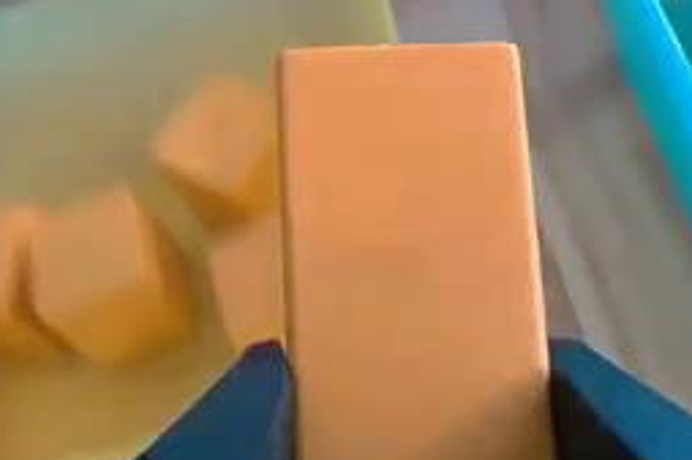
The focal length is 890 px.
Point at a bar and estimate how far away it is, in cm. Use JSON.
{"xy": [412, 295], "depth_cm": 10.0}
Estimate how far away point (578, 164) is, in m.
0.227
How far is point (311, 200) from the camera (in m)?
0.103
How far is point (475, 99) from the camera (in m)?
0.106
